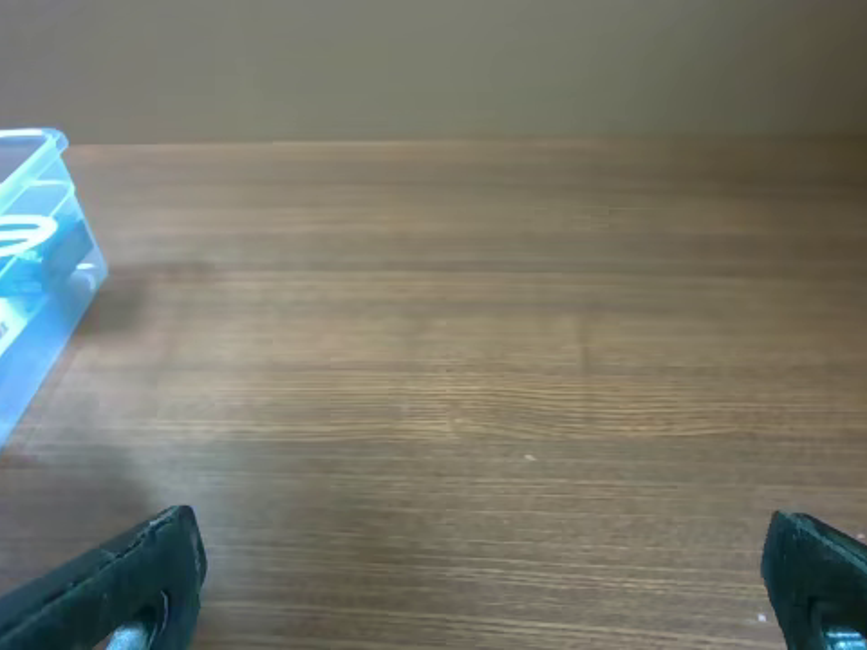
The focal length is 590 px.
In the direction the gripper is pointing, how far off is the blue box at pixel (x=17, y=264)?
Approx. 8.8 inches.
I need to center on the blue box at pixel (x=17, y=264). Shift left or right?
Hmm, left.
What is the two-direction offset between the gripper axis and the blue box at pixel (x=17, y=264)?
The gripper should go 10.3 inches left and 1.2 inches down.
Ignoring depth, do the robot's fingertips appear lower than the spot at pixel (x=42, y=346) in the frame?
Yes.
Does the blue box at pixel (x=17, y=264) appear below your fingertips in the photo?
No.
